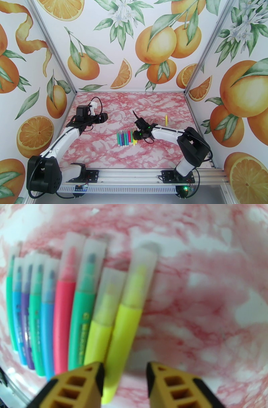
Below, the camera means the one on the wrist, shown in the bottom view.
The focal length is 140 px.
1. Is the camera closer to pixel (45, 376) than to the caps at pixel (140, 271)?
No
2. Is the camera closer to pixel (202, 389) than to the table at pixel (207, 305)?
Yes
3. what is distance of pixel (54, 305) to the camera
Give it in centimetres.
9.8 cm
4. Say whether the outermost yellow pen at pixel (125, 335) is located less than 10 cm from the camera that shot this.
Yes
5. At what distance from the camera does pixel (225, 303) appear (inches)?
3.1 in
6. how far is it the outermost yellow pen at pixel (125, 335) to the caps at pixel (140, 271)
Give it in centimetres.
4.1 cm
